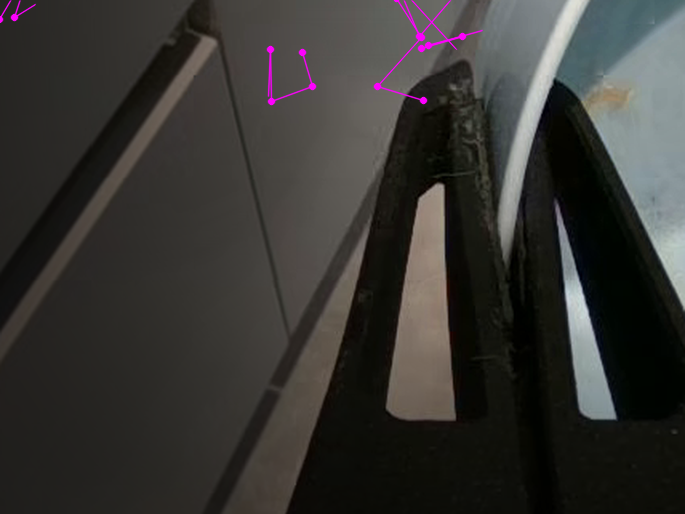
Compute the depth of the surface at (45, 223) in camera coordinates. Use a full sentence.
Relative to the camera, the surface at (45, 223) sits at a depth of 401 millimeters.

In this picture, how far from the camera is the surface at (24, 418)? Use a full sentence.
The range from the camera to the surface at (24, 418) is 421 millimeters.

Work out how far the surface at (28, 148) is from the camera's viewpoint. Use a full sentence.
In this image, the depth of the surface at (28, 148) is roughly 363 millimeters.

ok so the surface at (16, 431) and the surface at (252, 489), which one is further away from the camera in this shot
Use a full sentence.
From the camera's viewpoint, the farther of the surface at (16, 431) and the surface at (252, 489) is the surface at (252, 489).

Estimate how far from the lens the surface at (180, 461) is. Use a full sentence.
The distance between the lens and the surface at (180, 461) is 608 millimeters.

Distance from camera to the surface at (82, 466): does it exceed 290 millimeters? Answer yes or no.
yes

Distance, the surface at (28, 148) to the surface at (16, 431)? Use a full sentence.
The distance of the surface at (28, 148) from the surface at (16, 431) is about 119 millimeters.

